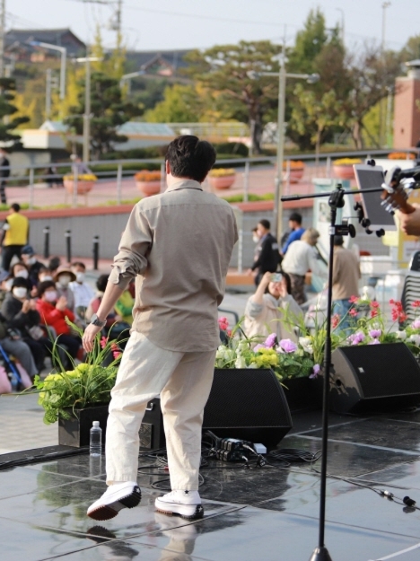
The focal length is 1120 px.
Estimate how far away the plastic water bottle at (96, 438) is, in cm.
632.4
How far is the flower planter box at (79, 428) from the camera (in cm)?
650.4
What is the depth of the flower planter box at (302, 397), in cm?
774.2
